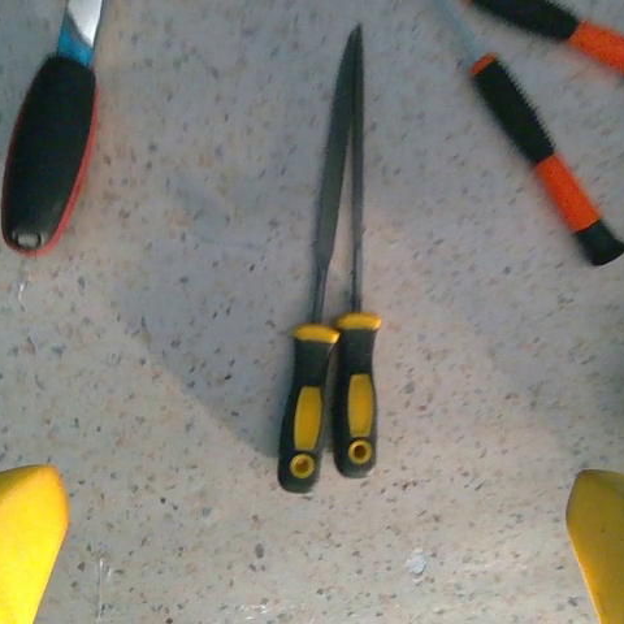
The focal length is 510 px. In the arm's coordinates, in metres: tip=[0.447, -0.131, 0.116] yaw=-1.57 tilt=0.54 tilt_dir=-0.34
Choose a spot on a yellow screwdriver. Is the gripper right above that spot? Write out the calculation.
Yellow screwdriver: at (300, 438)
Spot straight below the gripper: (265, 410)
Error right in the picture ≈ 0.011 m
Error up in the picture ≈ -0.009 m
Picture right, in the arm's axes = (cos(yaw), sin(yaw)) = (cos(-1.57), sin(-1.57)) = (0.001, -1.000)
Picture up, in the arm's axes = (-sin(yaw), cos(yaw)) = (1.000, 0.001)
Move = error right * picture right + error up * picture up = 0.011 * (0.001, -1.000) + (-0.009) * (1.000, 0.001) = (-0.009, -0.011) m
Goal = tip + move = (0.447, -0.131) + (-0.009, -0.011) = (0.438, -0.142) m
Length of the move = sqrt((-0.009)^2 + (-0.011)^2) = 0.014 m
Lined up (within 0.02 m)? 0.014 < 0.02, so yes
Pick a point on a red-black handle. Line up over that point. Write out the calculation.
Red-black handle: at (50, 150)
Spot straight below the gripper: (265, 410)
Error right in the picture ≈ -0.073 m
Error up in the picture ≈ 0.089 m
Picture right, in the arm's axes = (cos(yaw), sin(yaw)) = (cos(-1.57), sin(-1.57)) = (0.001, -1.000)
Picture up, in the arm's axes = (-sin(yaw), cos(yaw)) = (1.000, 0.001)
Move = error right * picture right + error up * picture up = -0.073 * (0.001, -1.000) + 0.089 * (1.000, 0.001) = (0.089, 0.073) m
Goal = tip + move = (0.447, -0.131) + (0.089, 0.073) = (0.536, -0.058) m
Length of the move = sqrt(0.089^2 + 0.073^2) = 0.115 m
Lined up to begin with (within 0.02 m)? 0.115 >= 0.02, so no
